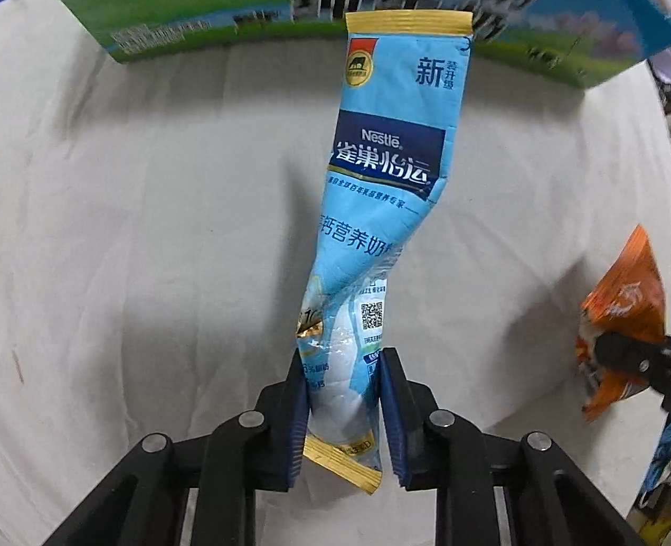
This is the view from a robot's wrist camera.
- Depth estimate for the white cloth located at [103, 257], please. Answer in a sentence.
- The white cloth located at [103, 257] has a depth from the camera of 0.143 metres.
- Give me the range from the camera to the spot at [573, 173]. Answer in a sentence.
- The spot at [573, 173] appears at a camera distance of 0.168 metres.
- What depth does the camera see the spot at [255, 315] at? Answer in a sentence.
- The depth at the spot at [255, 315] is 0.150 metres.
- How far is it from the spot at [255, 315] over to the white cloth located at [103, 257]? Answer in a sentence.
- distance from the spot at [255, 315] to the white cloth located at [103, 257] is roughly 0.093 metres
